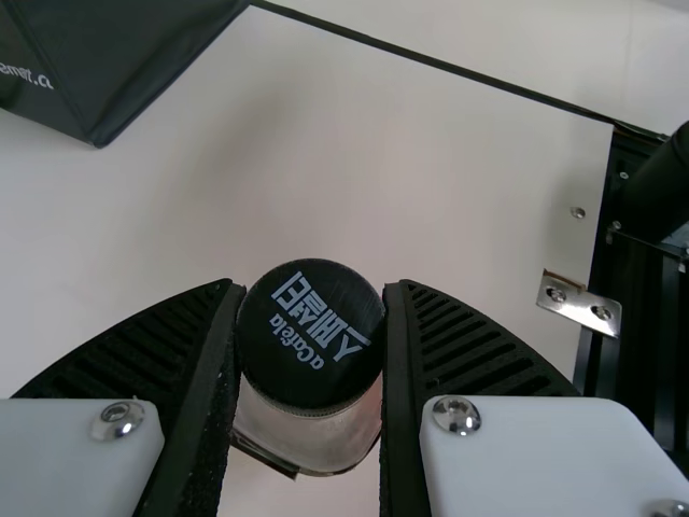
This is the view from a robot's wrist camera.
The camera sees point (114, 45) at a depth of 368 millimeters.
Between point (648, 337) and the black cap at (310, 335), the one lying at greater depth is point (648, 337).
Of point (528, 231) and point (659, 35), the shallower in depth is point (528, 231).
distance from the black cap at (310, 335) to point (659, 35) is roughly 712 millimeters
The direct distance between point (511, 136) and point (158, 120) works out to 366 millimeters.
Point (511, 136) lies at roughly 447 millimeters from the camera.
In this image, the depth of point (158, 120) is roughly 418 millimeters.
